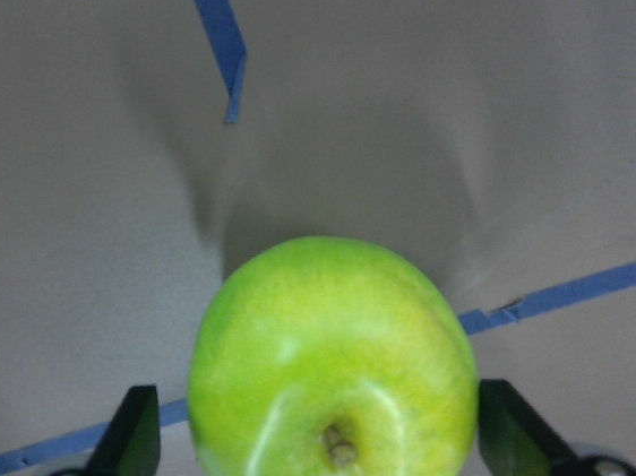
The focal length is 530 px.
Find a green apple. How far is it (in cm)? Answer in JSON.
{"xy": [333, 365], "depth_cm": 13.1}
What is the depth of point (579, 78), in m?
0.162
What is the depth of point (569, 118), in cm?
16.6
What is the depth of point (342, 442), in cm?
13.3
